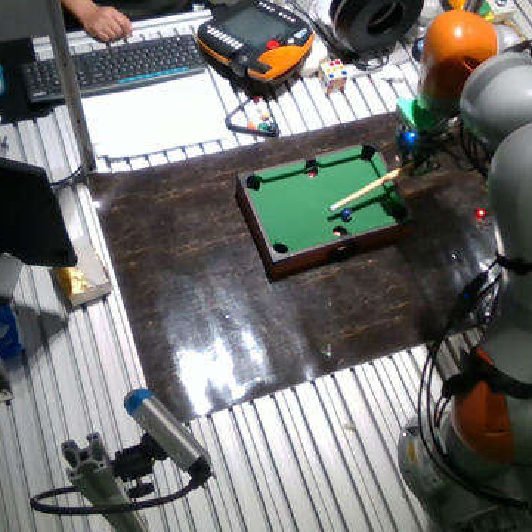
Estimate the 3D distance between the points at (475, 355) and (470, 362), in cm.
1.3
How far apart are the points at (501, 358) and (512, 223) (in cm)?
20.6
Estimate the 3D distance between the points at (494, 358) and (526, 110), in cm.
34.9
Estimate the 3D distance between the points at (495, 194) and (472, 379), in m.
0.283
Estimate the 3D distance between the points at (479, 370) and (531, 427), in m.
0.105
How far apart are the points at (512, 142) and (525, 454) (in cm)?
44.5
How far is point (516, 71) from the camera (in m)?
0.954
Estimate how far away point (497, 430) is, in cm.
95.1
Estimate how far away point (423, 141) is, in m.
1.347
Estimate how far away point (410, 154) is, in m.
1.476
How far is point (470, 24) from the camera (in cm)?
109.4
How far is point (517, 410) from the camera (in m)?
0.937
